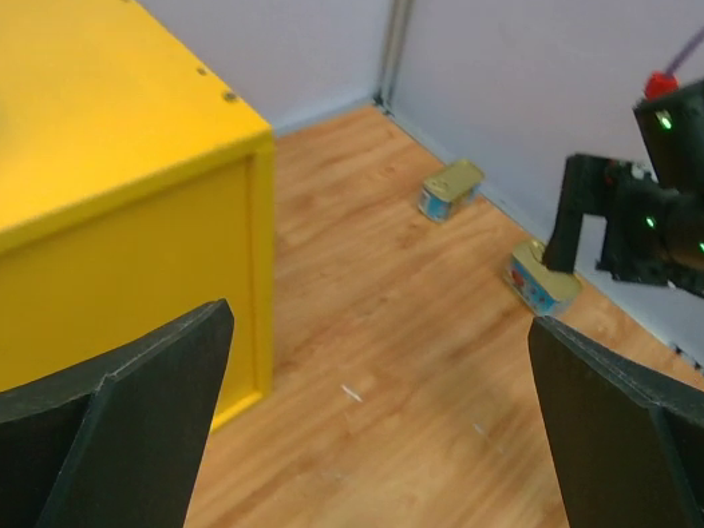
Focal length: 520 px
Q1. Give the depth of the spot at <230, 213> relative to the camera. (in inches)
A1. 13.2 inches

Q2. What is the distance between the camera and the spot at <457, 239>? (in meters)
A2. 0.745 meters

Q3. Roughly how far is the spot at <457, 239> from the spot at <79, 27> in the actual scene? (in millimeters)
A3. 534 millimeters

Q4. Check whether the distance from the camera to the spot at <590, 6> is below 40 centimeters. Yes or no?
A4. No

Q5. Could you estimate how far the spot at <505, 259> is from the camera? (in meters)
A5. 0.731 meters

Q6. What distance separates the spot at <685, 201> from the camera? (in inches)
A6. 13.1 inches

